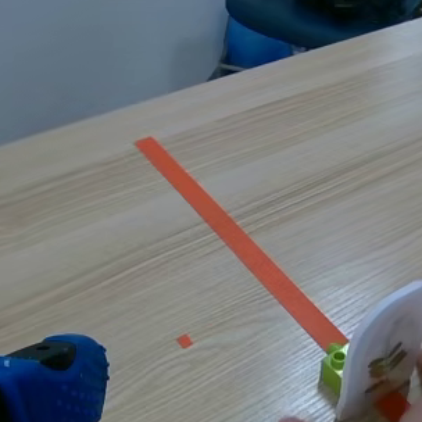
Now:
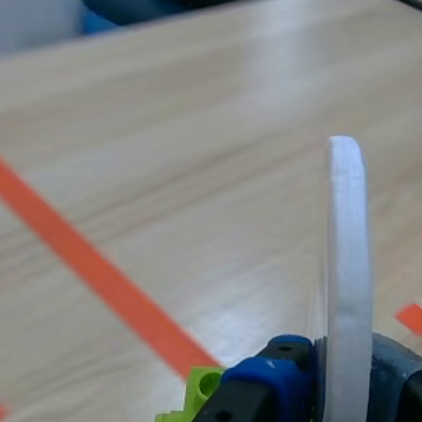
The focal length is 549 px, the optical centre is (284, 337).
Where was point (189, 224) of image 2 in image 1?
[316, 222]
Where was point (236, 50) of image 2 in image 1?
[362, 78]
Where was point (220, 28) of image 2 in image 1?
[350, 58]
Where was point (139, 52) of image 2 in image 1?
[284, 81]
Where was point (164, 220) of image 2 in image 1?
[298, 218]
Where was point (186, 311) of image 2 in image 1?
[311, 285]
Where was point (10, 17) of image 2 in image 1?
[168, 29]
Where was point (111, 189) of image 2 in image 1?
[261, 194]
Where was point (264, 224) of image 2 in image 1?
[372, 225]
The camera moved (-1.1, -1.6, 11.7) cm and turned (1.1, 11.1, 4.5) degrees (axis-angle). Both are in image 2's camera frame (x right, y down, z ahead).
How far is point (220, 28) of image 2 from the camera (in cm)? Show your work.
Same point in image 1: (350, 58)
Lens distortion: small
Corrected for the turn = (350, 58) rotated by (-1.1, -11.1, -4.5) degrees = (222, 71)
Disparity in y = 71 − 28 = 43 px
Pixels from centre = 71 − 337 = -266 px
Depth = (focal length × move down − pixels from centre × move ahead) / disparity = (549 × (-1.6) − (-266) × 11.7) / 43 = (-878.4 − (-3112.2)) / 43 = 2233.8 / 43 = 51.9 cm
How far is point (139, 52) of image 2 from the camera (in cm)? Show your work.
Same point in image 1: (284, 81)
Lens distortion: too large to triangulate
Estimated depth ≈ 47.2 cm
